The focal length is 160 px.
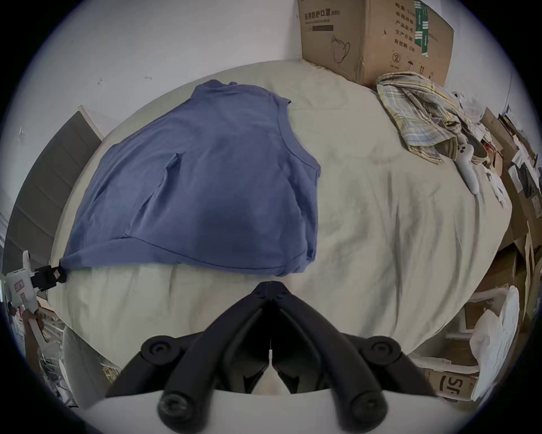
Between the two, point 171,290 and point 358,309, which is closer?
point 358,309

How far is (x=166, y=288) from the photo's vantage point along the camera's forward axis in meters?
0.14

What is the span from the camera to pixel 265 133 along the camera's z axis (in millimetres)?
227

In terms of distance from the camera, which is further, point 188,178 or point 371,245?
point 188,178

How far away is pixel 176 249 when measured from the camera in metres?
0.15

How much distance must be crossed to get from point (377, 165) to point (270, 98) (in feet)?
0.88

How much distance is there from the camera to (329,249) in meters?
0.14

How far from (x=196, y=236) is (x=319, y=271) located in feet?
0.41

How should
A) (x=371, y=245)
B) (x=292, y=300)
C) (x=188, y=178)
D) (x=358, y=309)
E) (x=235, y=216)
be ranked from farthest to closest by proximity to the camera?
1. (x=188, y=178)
2. (x=235, y=216)
3. (x=371, y=245)
4. (x=358, y=309)
5. (x=292, y=300)

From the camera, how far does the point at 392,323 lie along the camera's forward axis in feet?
0.30

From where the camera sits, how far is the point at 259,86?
35.8cm

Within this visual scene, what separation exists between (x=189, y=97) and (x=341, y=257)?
0.65 meters

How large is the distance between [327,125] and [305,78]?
1.060 ft

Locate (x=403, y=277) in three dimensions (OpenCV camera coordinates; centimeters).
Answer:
(12.3, 5.7, 10.9)

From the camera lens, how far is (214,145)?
0.749 ft

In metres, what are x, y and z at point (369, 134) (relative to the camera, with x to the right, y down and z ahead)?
(0.166, -0.139, 0.213)

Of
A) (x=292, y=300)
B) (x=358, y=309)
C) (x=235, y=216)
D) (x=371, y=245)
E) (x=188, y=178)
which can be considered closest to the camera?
(x=292, y=300)

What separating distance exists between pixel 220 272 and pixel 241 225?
0.164 feet

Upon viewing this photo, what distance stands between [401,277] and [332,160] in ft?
0.52

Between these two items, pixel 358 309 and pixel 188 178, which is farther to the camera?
pixel 188 178

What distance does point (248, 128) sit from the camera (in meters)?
0.24

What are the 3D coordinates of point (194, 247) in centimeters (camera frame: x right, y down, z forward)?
(-7.8, 3.0, 15.1)

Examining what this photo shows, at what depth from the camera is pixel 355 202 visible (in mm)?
156
